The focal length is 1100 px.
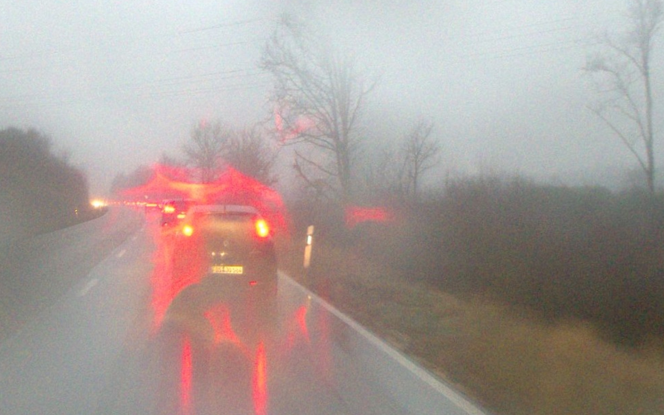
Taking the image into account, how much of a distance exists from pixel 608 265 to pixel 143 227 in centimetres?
2851

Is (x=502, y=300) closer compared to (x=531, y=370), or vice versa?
(x=531, y=370)

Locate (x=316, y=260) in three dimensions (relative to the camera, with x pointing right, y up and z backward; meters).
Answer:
(-0.37, -1.15, -25.25)

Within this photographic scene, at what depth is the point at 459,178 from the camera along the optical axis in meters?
27.1

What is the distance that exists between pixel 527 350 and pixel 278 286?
5792 mm

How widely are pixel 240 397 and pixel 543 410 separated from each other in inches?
316

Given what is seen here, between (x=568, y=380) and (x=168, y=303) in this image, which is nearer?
(x=568, y=380)

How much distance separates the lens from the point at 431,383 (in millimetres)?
9709

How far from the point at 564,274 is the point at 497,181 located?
7.64 metres

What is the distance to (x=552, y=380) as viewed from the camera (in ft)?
30.5

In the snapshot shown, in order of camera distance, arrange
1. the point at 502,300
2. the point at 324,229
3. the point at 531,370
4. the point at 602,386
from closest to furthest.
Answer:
the point at 602,386, the point at 531,370, the point at 502,300, the point at 324,229

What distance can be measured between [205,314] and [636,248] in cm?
634

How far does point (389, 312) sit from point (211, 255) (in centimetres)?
274

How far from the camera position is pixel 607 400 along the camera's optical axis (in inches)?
330

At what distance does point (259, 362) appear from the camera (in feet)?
52.9

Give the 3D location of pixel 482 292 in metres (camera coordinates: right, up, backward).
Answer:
(2.80, -1.52, -21.01)

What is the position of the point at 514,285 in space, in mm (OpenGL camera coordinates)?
(3299, -1355, -20425)

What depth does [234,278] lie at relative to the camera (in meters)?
16.1

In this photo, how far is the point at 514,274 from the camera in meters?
20.7

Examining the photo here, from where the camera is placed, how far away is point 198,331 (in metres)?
16.0

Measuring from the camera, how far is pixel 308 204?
25191 millimetres

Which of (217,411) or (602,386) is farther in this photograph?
(217,411)

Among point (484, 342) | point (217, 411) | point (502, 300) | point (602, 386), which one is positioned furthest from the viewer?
point (502, 300)
